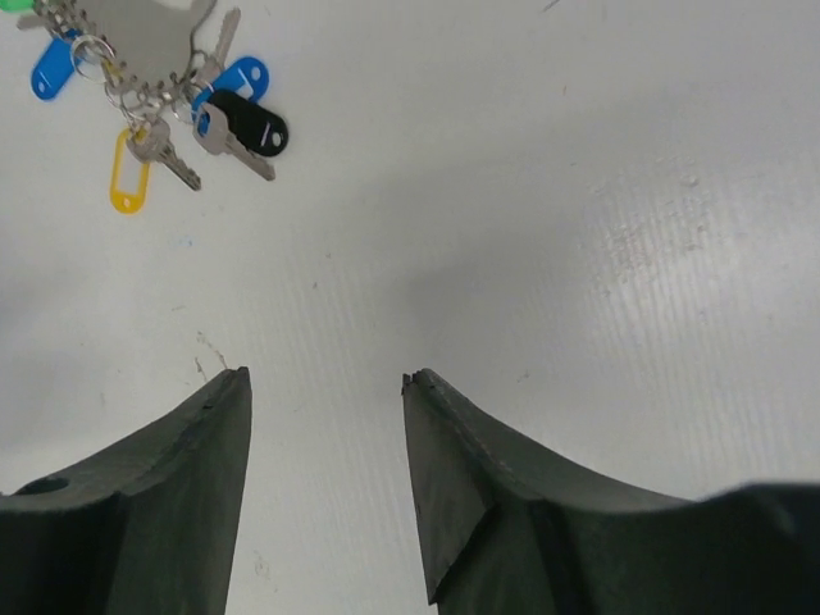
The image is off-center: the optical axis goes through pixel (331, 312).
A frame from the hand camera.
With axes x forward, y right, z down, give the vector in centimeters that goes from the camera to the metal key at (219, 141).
(29.1, -5.9, -9.0)

